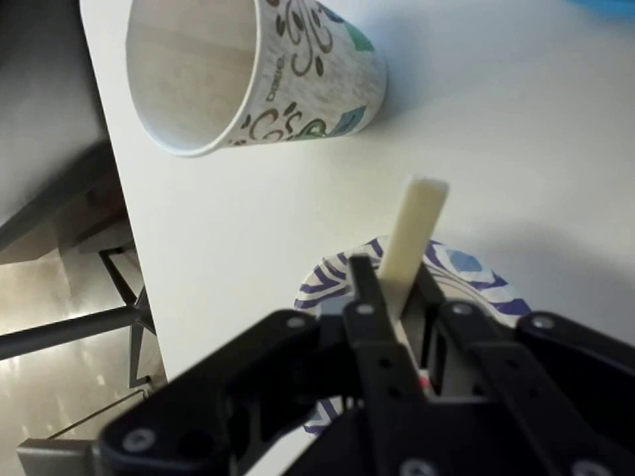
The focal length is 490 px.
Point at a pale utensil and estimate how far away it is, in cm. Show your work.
Position in the image: (415, 228)
Edge pixels: (388, 240), (424, 253)
Size in pixels = √((424 − 388)² + (253 − 240)²) = 38 px
Real size ≈ 1.2 cm
Depth = focal length × real size / size in pixels = 490 × 1.2 / 38 = 15.5 cm
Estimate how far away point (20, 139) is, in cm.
118.7
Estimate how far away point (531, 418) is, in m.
0.08
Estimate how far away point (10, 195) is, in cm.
127.2
